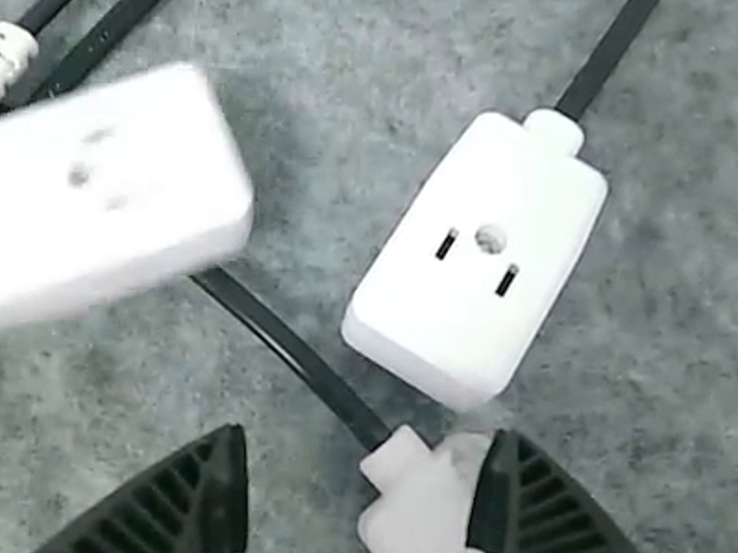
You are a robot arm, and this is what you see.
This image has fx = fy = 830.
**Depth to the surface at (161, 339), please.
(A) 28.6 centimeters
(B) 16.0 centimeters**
(B) 16.0 centimeters

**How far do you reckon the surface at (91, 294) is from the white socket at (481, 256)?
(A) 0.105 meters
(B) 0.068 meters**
(B) 0.068 meters

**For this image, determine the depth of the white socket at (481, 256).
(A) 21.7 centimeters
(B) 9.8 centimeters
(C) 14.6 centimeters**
(C) 14.6 centimeters

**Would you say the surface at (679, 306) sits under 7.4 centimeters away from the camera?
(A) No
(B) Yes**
(A) No

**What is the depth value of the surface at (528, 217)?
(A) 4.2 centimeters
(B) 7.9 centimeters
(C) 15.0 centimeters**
(C) 15.0 centimeters

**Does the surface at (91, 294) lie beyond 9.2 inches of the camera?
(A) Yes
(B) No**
(B) No

